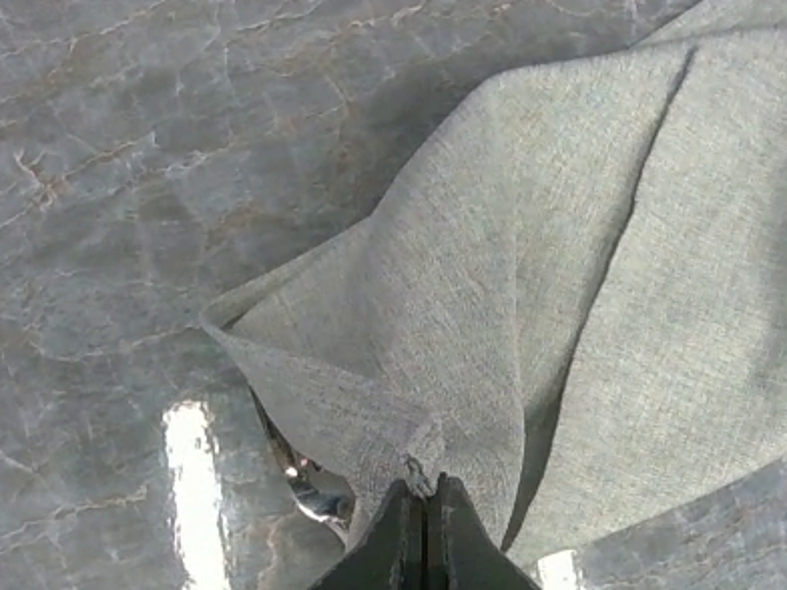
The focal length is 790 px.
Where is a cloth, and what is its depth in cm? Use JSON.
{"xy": [663, 257], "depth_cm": 33.1}
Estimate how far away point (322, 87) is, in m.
0.308
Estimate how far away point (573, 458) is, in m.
0.318
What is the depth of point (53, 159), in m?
0.291
